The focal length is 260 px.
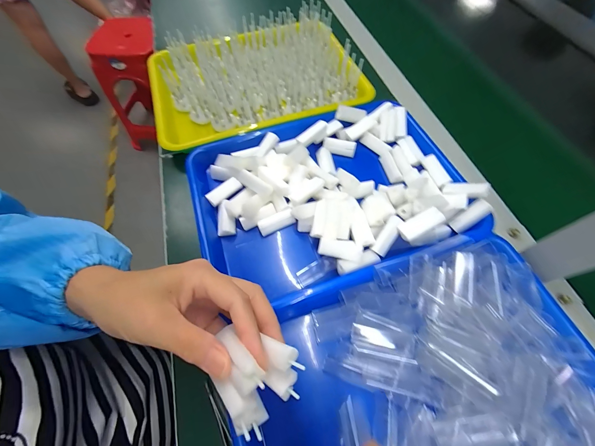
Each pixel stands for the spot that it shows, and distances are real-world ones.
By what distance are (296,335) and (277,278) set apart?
0.064 meters

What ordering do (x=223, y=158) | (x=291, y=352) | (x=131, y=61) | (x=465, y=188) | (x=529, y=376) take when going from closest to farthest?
(x=291, y=352)
(x=529, y=376)
(x=465, y=188)
(x=223, y=158)
(x=131, y=61)

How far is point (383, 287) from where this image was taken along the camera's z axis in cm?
26.8

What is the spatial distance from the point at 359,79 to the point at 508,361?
390 mm

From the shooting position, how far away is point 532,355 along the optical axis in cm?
22.3

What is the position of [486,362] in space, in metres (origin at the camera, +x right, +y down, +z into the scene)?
(0.163, 0.121, 0.224)

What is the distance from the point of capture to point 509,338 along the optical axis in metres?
0.231

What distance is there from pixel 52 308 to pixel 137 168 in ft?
4.188

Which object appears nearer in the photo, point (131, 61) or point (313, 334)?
point (313, 334)

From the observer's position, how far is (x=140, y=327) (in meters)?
0.174

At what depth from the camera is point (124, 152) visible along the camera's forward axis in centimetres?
124.4

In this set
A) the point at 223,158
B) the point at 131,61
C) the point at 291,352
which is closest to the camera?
the point at 291,352

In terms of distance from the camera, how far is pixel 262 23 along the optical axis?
16.61 inches

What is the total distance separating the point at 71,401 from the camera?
8.40 inches

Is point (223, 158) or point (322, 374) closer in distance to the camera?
point (322, 374)

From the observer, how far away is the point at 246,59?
1.458 ft

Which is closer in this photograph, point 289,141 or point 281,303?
point 281,303

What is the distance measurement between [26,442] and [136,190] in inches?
52.03

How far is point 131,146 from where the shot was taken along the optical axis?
1.249m

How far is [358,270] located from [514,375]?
150 mm

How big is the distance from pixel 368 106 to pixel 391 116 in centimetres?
4.1

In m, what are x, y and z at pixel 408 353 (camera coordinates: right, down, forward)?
(0.102, 0.120, 0.239)

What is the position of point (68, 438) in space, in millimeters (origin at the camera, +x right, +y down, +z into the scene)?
(-176, 166, 199)
